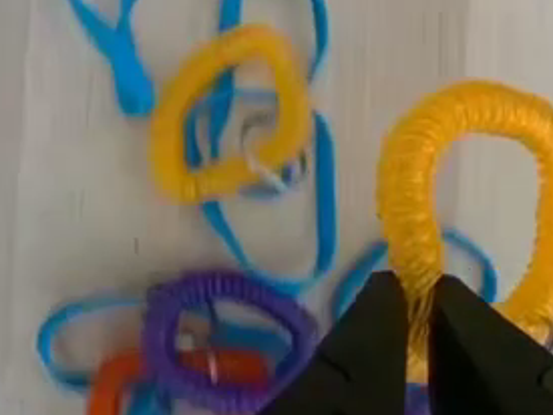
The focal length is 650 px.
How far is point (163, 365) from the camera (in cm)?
18.2
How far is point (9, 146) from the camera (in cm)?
17.8
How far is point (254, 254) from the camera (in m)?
0.20
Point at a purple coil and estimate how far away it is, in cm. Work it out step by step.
Pixel: (200, 289)
Endpoints: (195, 401), (250, 278)
Size in pixels = sqrt((250 - 195)^2 + (401 - 278)^2) = 135 px
Actual size: about 3.8 cm
Depth = focal length * actual size / size in pixels = 650 * 3.8 / 135 = 18.3 cm
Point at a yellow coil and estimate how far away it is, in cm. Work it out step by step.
Pixel: (252, 41)
Endpoints: (151, 145), (305, 80)
Size in pixels = sqrt((305 - 151)^2 + (145 - 80)^2) = 167 px
Actual size: about 4.9 cm
Depth = focal length * actual size / size in pixels = 650 * 4.9 / 167 = 19.1 cm
